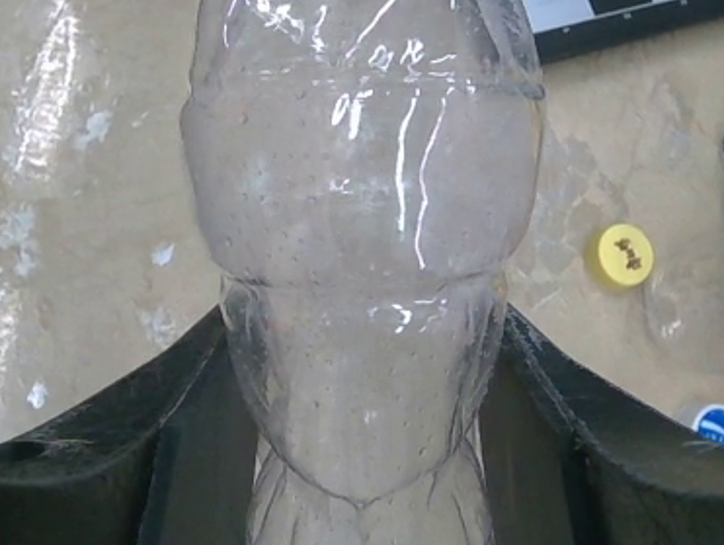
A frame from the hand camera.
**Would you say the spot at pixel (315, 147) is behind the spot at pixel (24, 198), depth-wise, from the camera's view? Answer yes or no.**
no

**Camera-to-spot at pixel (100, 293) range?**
30.4cm

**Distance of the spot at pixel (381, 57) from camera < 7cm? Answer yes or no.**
no

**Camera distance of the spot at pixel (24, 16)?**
31.3cm

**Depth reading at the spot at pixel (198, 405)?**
9.4cm

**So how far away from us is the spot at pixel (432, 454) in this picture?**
10.4cm

